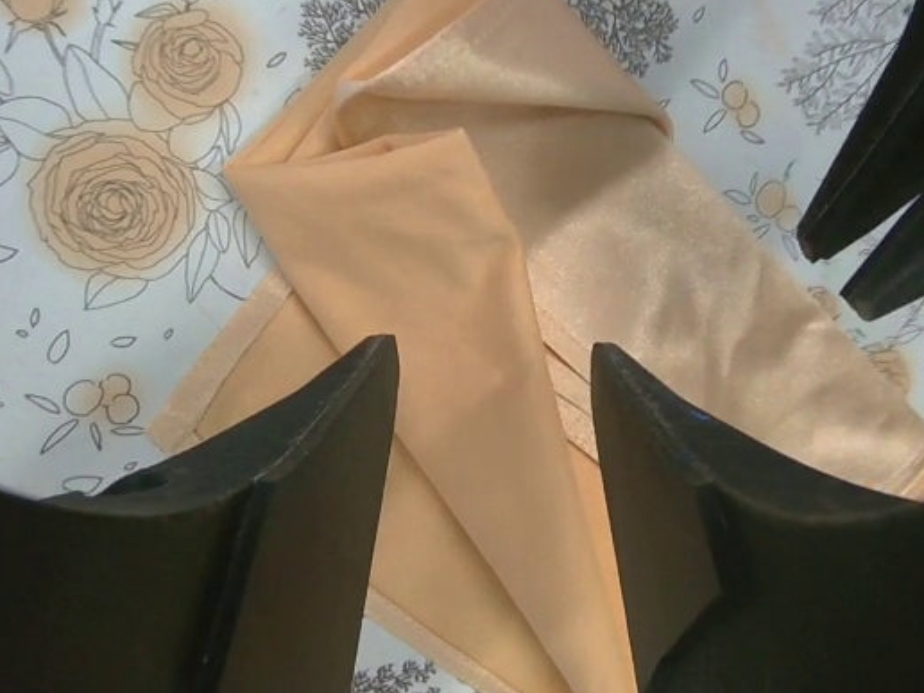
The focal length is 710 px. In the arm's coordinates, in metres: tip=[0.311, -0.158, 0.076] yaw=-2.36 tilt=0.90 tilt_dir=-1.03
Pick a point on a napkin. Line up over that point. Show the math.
Napkin: pixel (470, 192)
Spot straight below the gripper: (457, 339)
Gap right in the image: about -0.002 m
Gap up in the image: about 0.037 m
Image right, in the arm's axes = (cos(yaw), sin(yaw)) = (cos(-2.36), sin(-2.36)) = (-0.710, -0.704)
Image up, in the arm's axes = (-sin(yaw), cos(yaw)) = (0.704, -0.710)
Move = gap right * image right + gap up * image up = -0.002 * (-0.710, -0.704) + 0.037 * (0.704, -0.710) = (0.027, -0.025) m
Target = tip + move = (0.311, -0.158) + (0.027, -0.025) = (0.338, -0.183) m
Distance to move = sqrt(0.027^2 + (-0.025)^2) = 0.037 m
Already lined up (within 0.02 m)? 0.037 >= 0.02, so no
